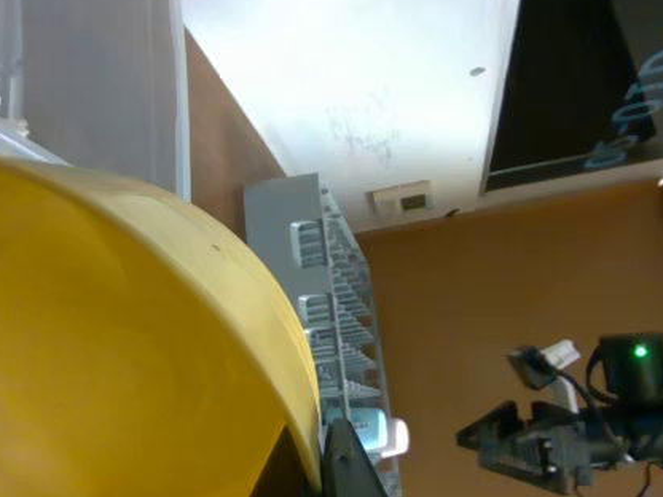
1. Quick one: depth of the spot at (271, 35) (centimetres)?
I'd estimate 62.1 centimeters.
2. Quick one: depth of the spot at (493, 252) (centimetres)?
I'd estimate 120.9 centimeters.
3. Quick one: depth of the spot at (456, 69) (centimetres)?
I'd estimate 73.3 centimeters.
4. Quick one: depth of the spot at (649, 397) (centimetres)?
I'd estimate 50.6 centimeters.
5. Quick one: depth of the spot at (3, 356) (centimetres)?
I'd estimate 13.3 centimeters.
6. Quick one: depth of the spot at (584, 8) (centimetres)?
I'd estimate 68.5 centimeters.
7. How far does the spot at (303, 488) lie from the point of view of this shot (centimetres)?
Close to 6.8 centimeters.
